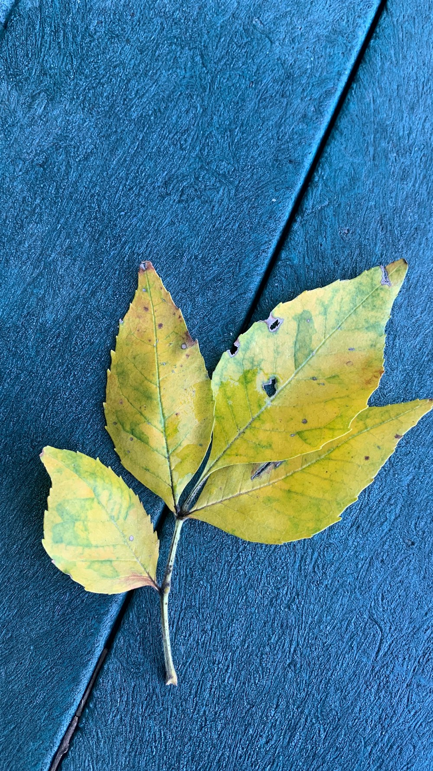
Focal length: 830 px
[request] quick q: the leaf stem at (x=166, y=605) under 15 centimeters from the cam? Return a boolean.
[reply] False
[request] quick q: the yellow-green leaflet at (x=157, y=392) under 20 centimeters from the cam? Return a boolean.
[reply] False
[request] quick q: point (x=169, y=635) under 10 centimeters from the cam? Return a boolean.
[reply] False
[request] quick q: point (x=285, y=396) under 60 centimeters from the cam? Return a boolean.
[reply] True
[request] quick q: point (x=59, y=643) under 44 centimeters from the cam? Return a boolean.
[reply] True
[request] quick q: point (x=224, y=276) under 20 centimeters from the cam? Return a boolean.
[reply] False
